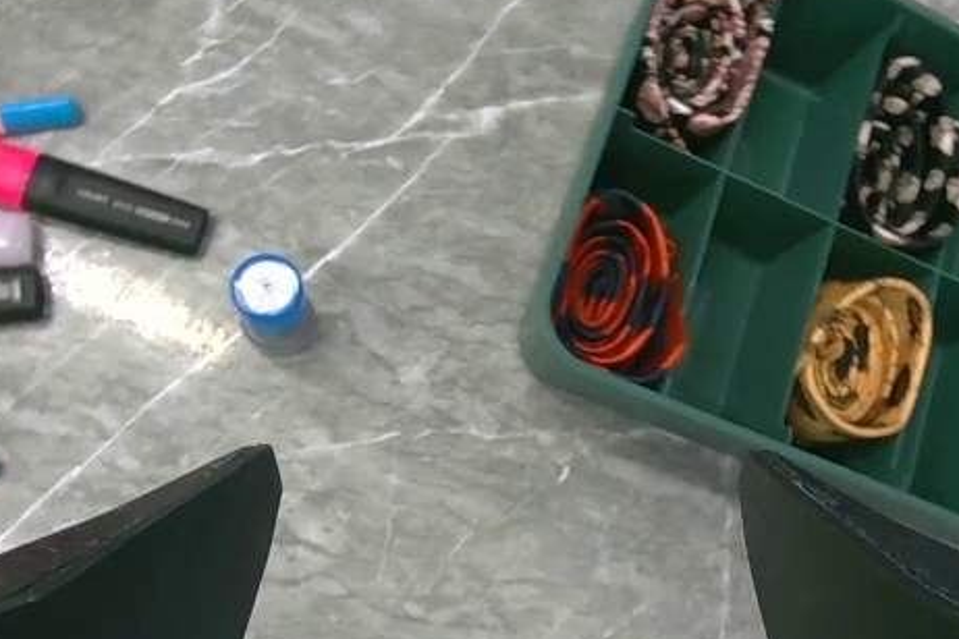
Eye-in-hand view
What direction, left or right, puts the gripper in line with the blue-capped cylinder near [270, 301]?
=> left
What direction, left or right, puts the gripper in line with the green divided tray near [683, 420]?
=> right
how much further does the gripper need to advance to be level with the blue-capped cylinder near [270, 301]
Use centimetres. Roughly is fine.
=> 14
